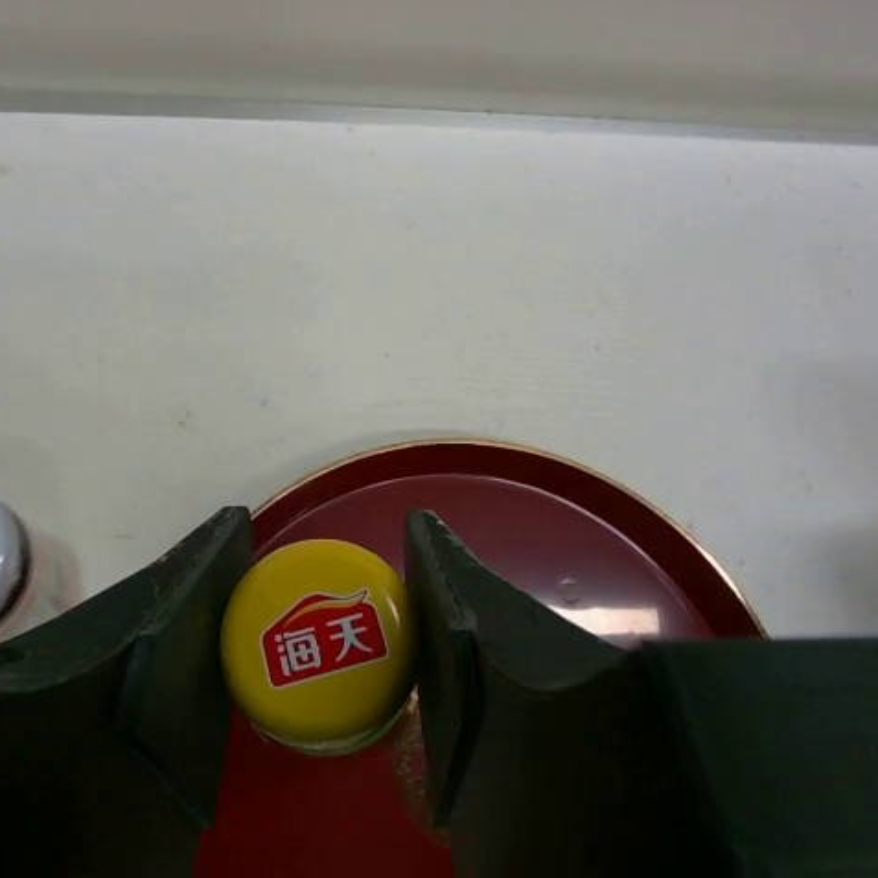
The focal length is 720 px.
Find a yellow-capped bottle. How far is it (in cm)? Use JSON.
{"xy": [319, 630], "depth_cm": 11.3}
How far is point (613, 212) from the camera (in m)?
0.450
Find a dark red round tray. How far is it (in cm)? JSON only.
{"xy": [566, 532], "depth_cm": 36.9}
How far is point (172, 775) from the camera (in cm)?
8.7
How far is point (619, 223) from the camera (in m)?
0.447
